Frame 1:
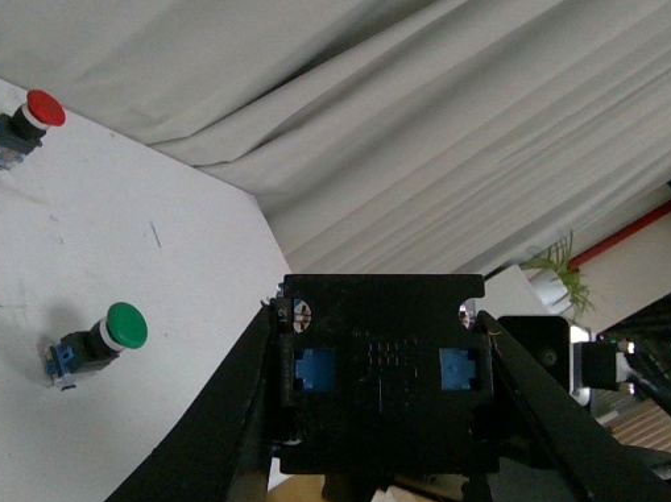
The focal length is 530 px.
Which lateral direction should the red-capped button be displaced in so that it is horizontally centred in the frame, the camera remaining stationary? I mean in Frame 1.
Right.
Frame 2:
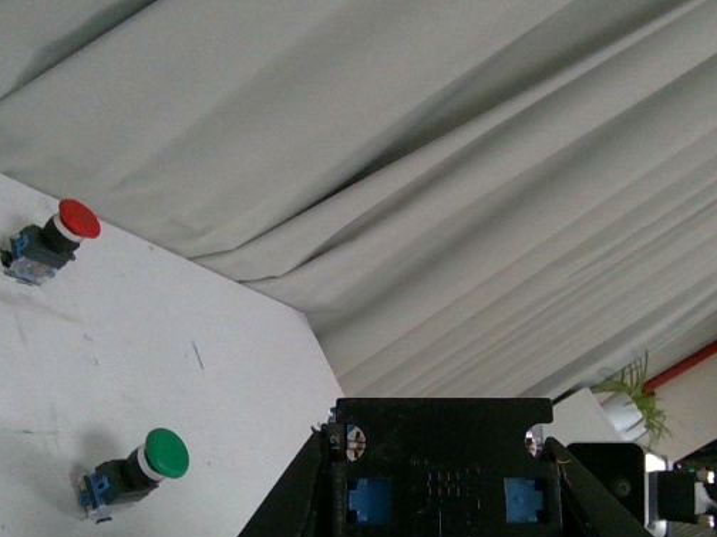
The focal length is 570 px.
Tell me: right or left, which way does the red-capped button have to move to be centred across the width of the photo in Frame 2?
Right.
